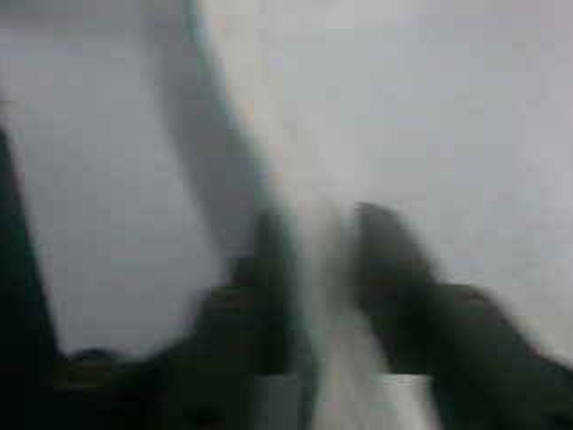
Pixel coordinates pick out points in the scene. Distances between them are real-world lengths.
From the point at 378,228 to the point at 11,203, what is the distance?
88mm

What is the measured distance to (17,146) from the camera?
10.1 cm

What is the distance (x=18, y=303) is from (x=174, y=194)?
0.168 ft

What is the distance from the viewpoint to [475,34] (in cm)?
14.6

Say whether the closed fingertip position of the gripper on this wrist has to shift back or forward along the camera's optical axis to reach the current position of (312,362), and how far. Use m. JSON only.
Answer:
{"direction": "back", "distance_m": 0.021}

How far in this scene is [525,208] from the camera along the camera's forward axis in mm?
133

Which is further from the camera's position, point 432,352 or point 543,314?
point 543,314

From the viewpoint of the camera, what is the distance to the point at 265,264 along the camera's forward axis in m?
0.08

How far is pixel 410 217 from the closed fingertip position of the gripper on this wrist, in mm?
32

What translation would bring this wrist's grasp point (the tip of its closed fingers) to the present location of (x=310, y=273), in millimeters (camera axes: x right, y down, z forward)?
(-4, 6, -17)

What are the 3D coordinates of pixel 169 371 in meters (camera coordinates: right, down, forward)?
(-0.019, 0.025, 0.062)

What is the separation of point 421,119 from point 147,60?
0.10 m

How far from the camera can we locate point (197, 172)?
119 millimetres

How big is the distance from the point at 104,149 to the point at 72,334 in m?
0.06

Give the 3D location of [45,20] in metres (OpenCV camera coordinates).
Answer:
(-0.083, -0.067, 0.134)

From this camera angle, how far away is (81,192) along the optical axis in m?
0.12

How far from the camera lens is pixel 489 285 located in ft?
0.40

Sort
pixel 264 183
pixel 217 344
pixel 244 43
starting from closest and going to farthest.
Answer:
pixel 217 344 < pixel 264 183 < pixel 244 43

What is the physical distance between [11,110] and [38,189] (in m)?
0.03

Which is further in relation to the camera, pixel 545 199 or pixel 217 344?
pixel 545 199

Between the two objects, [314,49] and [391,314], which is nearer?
[391,314]

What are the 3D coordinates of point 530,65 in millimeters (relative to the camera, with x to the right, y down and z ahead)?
(92, -56, 145)

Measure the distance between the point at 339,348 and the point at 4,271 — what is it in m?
0.08

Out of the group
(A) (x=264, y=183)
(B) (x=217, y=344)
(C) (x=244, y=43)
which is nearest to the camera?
(B) (x=217, y=344)

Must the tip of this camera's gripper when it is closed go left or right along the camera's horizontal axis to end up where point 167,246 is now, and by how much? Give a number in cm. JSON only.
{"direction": "left", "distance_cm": 4.7}

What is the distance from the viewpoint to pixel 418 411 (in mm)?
90

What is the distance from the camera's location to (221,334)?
0.06 meters
